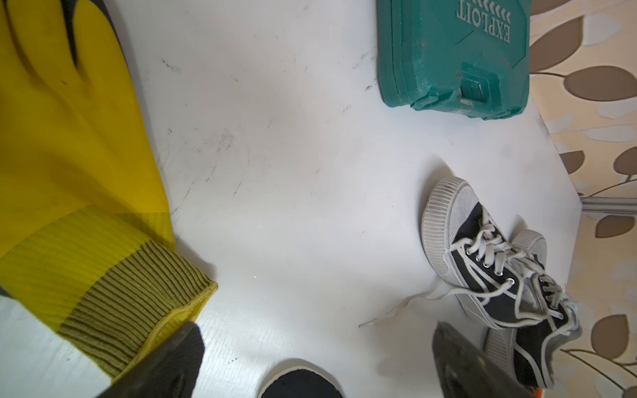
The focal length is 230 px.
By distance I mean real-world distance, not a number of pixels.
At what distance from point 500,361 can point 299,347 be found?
0.365 m

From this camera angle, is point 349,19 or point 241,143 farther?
point 349,19

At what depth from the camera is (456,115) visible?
0.336 meters

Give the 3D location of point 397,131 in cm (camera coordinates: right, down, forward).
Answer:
(9.2, -7.4, 27.5)

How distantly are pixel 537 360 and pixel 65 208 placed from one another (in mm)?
550

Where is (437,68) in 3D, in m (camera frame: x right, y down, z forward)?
(0.113, -0.117, 0.225)

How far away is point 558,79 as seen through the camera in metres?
0.452

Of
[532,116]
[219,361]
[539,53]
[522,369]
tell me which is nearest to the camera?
[219,361]

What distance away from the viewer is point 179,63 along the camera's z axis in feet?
0.531

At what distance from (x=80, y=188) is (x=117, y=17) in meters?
0.101

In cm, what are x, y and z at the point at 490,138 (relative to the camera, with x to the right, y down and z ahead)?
(28.5, -9.3, 38.9)

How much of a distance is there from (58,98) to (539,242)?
618mm

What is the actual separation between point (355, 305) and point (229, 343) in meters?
0.129

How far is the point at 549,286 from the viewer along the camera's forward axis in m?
0.381

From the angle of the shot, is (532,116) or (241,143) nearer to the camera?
(241,143)

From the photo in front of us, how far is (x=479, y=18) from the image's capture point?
259 millimetres

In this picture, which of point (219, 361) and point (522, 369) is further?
point (522, 369)

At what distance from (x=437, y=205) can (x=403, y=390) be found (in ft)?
0.734

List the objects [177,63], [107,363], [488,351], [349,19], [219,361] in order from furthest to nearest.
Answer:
[488,351], [349,19], [219,361], [177,63], [107,363]

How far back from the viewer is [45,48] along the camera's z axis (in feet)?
0.379

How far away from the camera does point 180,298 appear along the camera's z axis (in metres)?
0.154

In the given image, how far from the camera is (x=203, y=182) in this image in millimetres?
172

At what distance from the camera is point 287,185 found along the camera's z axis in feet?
0.677
